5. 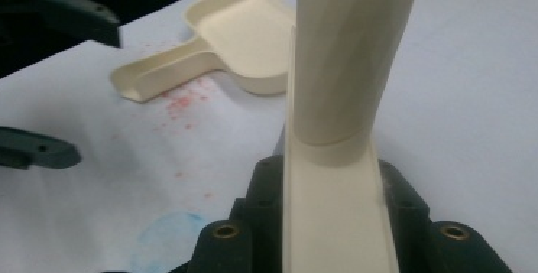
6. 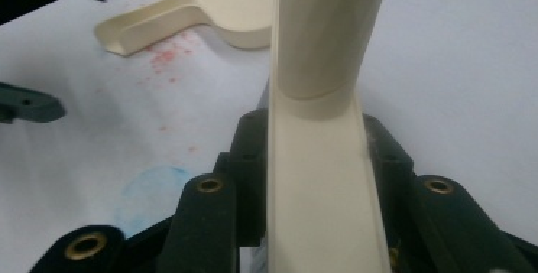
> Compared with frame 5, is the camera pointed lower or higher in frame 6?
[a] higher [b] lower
[b]
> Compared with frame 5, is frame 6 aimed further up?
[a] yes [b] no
[b]
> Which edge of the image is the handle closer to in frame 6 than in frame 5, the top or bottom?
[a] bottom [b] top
[b]
